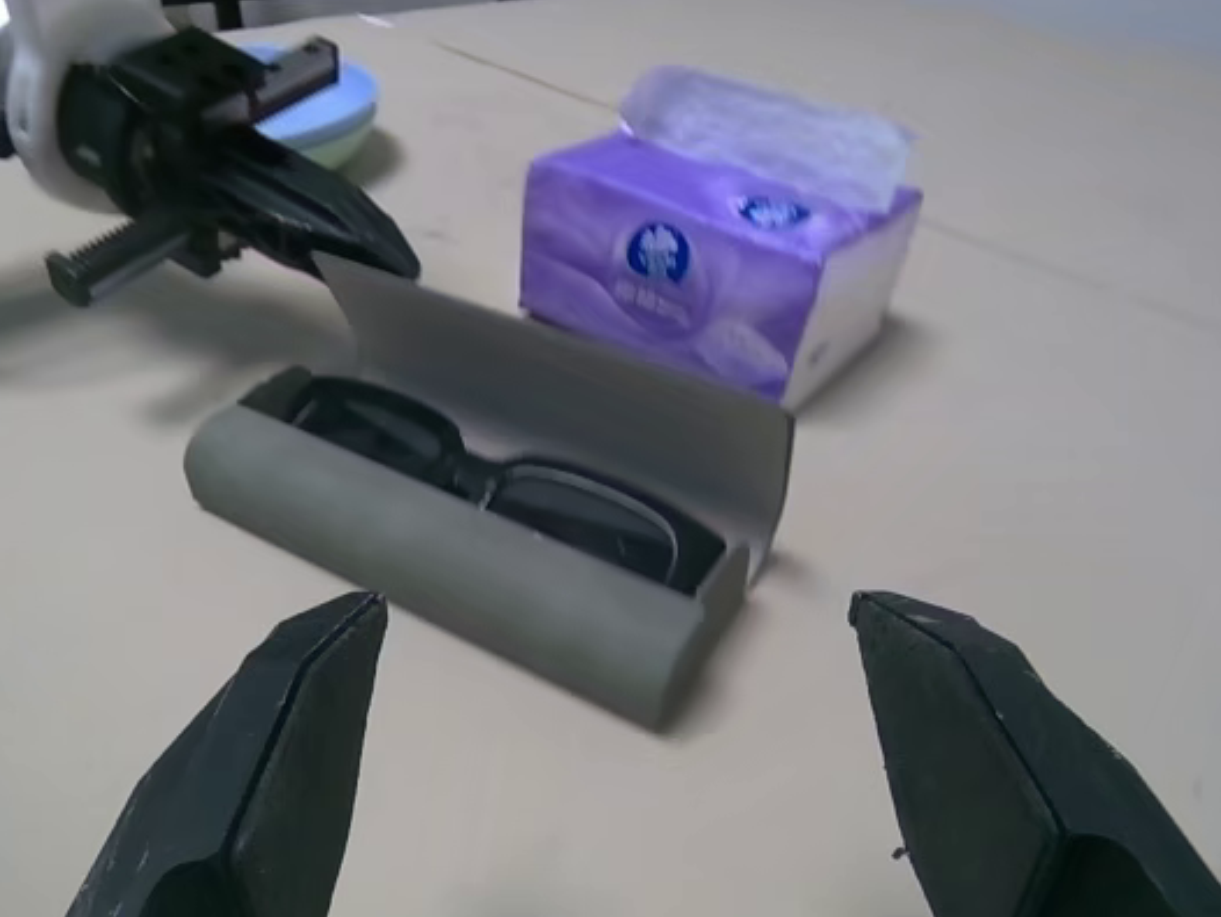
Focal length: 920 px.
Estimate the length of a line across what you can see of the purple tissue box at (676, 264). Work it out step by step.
Actual size ≈ 13.8 cm
Opposite edges: (524, 236), (884, 303)
Size in the image = √((884 − 524)² + (303 − 236)²) = 366 px
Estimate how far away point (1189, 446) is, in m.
0.323
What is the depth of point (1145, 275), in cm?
44.2
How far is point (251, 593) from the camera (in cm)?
24.2
